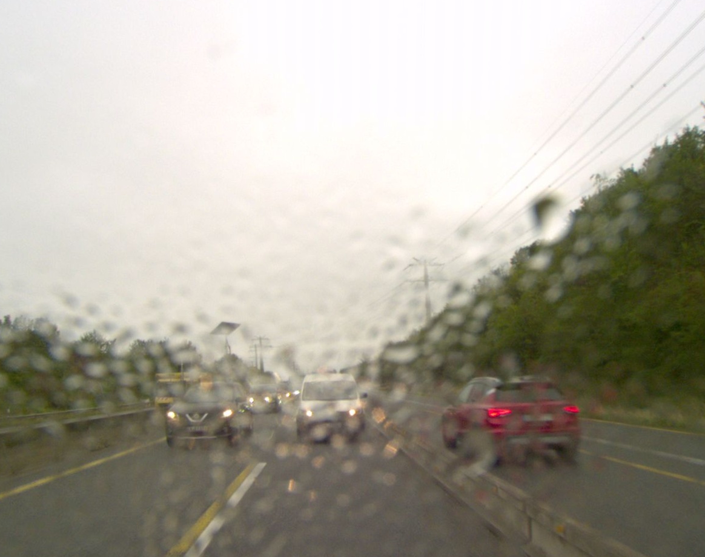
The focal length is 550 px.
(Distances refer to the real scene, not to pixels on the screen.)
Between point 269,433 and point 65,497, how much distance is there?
1001cm

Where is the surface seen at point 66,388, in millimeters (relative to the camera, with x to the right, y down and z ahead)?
(-30385, 11649, 55766)

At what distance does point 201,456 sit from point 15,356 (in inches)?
2137

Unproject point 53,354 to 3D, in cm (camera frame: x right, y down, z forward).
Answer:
(-3649, 933, 6457)

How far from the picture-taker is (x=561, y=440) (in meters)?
6.61

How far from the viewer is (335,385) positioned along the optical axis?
1574 centimetres

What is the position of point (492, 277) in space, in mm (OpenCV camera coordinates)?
(16161, 483, 66642)

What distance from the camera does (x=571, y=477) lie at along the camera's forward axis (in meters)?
6.44

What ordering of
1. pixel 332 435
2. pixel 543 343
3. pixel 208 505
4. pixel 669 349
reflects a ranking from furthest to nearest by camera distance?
pixel 543 343 > pixel 669 349 > pixel 332 435 > pixel 208 505

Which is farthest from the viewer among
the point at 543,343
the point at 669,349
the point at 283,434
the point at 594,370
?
the point at 543,343

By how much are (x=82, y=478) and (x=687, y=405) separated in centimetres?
1842

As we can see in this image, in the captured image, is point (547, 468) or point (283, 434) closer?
point (547, 468)

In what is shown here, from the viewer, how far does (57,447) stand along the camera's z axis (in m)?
11.7

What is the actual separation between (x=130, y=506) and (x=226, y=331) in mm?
37711

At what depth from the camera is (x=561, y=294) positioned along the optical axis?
3592cm

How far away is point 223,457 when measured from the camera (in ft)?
39.8

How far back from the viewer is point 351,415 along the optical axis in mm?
14587

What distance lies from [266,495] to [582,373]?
24.3 metres

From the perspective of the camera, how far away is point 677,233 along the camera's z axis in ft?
99.1

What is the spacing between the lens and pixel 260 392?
30372mm

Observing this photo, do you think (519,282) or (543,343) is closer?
(543,343)

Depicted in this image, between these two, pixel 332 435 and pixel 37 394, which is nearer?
pixel 332 435

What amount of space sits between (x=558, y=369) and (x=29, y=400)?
4772cm
